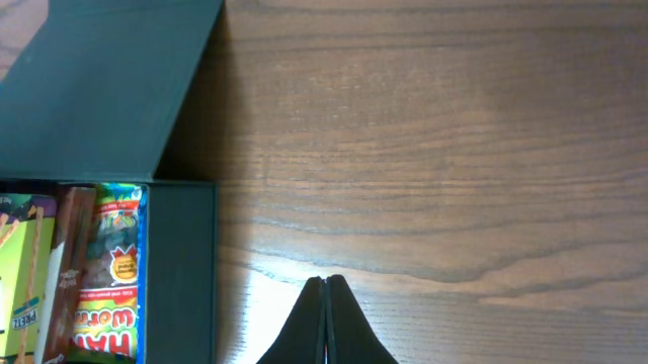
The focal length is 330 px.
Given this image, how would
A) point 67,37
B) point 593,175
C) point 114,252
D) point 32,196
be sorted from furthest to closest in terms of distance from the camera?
point 67,37 → point 114,252 → point 32,196 → point 593,175

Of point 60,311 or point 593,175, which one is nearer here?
point 593,175

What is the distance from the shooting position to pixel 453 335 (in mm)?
242

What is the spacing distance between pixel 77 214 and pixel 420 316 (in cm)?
28.8

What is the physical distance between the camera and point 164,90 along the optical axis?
24.4 cm

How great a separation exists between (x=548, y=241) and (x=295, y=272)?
188 mm

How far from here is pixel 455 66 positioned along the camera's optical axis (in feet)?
0.80

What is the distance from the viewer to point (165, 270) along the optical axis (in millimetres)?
227

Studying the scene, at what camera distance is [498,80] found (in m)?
0.24

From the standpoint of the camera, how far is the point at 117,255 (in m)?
0.28

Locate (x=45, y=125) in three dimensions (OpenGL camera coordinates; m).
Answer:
(-0.216, 0.043, -0.255)

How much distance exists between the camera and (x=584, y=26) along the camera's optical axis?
0.23m

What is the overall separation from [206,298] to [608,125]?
325 millimetres

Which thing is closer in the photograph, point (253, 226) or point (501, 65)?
point (501, 65)

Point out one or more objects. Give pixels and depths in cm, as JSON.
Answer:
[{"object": "box wall", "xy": [183, 273], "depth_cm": 24.5}]

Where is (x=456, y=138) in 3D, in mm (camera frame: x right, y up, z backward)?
(101, 32, -244)

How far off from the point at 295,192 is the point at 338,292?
0.20 meters

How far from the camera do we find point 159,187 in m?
0.22
